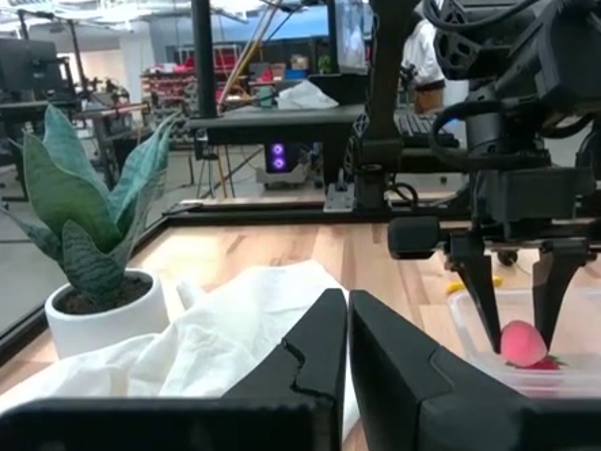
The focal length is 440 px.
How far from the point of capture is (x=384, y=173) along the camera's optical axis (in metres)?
0.75

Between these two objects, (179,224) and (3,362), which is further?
(179,224)

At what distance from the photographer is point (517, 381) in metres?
0.30

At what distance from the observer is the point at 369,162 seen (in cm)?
72.9

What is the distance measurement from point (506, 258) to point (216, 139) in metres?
0.78

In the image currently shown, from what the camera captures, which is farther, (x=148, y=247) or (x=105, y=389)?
(x=148, y=247)

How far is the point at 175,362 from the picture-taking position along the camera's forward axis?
0.35 m

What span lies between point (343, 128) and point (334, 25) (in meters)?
0.37

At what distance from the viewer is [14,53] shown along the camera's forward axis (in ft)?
11.85

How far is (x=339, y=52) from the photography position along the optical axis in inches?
47.71

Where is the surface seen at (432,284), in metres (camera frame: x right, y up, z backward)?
(0.158, -0.071, -0.524)

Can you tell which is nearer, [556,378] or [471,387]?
[471,387]

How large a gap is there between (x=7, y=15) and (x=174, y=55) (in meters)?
1.57

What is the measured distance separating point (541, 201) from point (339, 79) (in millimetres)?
1040

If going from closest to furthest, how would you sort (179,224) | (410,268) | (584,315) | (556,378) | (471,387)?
1. (471,387)
2. (556,378)
3. (584,315)
4. (410,268)
5. (179,224)

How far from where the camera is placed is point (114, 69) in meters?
4.56

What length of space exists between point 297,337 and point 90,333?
1.098ft

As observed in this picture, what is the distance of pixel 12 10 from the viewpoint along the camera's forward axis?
426.0cm

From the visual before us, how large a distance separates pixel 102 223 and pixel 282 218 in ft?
1.44

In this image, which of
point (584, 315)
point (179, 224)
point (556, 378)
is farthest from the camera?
point (179, 224)

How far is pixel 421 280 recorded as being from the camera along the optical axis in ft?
1.75

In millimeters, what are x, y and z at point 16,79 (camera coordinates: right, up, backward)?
(-2340, 1203, -3640)

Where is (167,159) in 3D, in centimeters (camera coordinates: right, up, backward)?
(-12.0, 5.9, -40.0)
